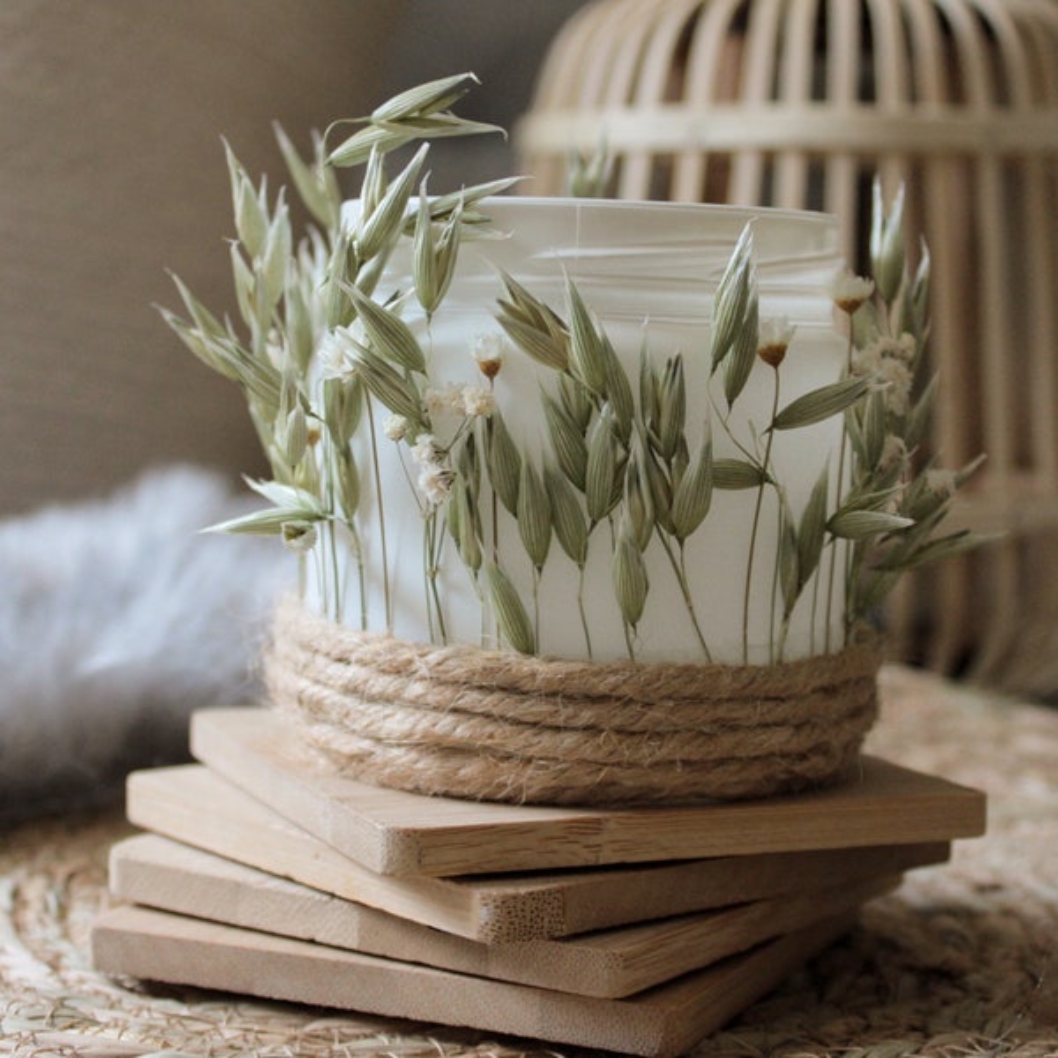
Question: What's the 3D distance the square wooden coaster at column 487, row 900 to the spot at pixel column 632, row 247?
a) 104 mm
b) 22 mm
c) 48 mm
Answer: a) 104 mm

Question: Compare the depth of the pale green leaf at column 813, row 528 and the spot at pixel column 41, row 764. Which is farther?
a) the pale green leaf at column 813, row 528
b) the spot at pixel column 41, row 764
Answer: b) the spot at pixel column 41, row 764

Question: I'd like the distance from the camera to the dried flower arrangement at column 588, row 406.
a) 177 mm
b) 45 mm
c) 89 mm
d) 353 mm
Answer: d) 353 mm

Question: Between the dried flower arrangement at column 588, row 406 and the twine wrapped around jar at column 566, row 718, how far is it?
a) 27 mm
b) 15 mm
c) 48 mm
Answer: c) 48 mm

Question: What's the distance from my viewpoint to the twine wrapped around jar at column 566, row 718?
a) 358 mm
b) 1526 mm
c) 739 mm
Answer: a) 358 mm

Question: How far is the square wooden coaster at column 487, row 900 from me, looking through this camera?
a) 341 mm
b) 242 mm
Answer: a) 341 mm

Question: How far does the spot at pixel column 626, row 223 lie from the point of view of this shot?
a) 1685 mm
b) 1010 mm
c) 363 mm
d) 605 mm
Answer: c) 363 mm

